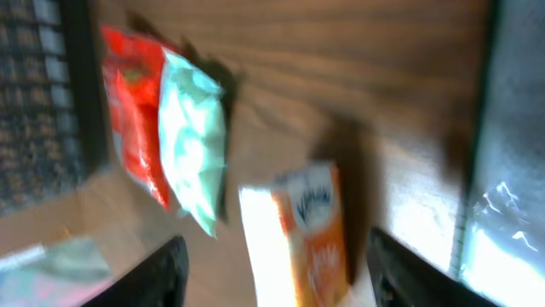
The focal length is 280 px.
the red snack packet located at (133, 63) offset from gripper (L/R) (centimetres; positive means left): 12.4
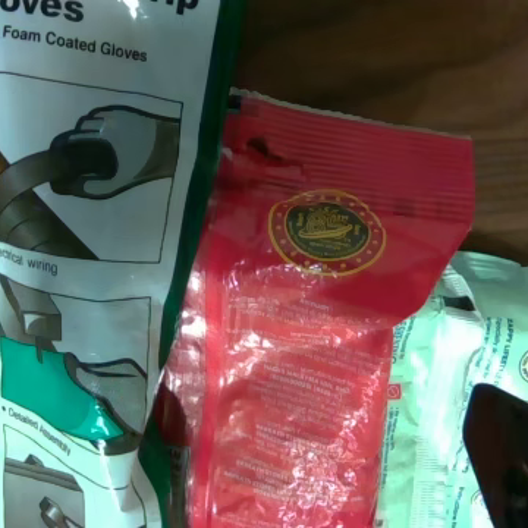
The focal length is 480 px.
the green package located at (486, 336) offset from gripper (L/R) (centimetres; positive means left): -8.4
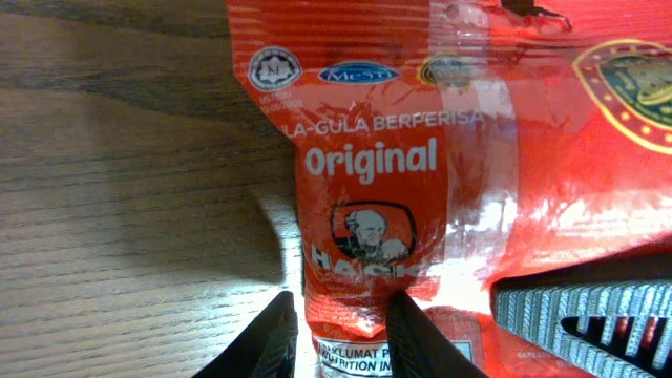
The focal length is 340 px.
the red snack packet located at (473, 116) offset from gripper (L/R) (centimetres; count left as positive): -2.8
